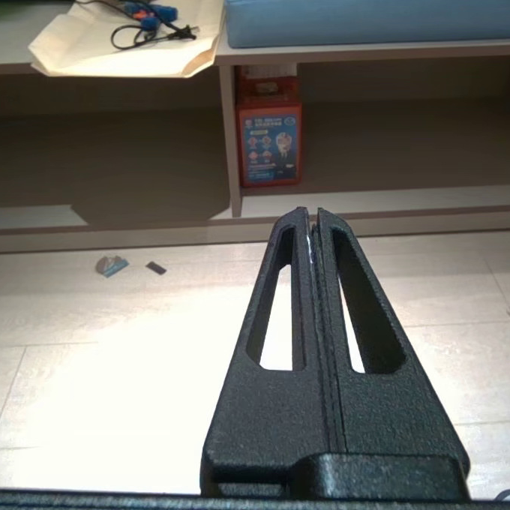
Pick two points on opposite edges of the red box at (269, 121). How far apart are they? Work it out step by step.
Actual size ≈ 22.9 cm
Endpoints: (269, 79), (269, 185)
Size in pixels = 185 - 79 = 106 px
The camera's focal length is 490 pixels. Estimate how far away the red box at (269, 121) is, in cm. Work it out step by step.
Depth = focal length × actual size / size in pixels = 490 × 22.9 / 106 = 105.9 cm
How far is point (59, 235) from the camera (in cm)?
103.7
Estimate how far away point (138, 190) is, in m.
1.116
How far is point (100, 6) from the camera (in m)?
0.940
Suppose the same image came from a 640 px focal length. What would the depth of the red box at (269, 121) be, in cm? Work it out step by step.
Depth = focal length × actual size / size in pixels = 640 × 22.9 / 106 = 138.3 cm
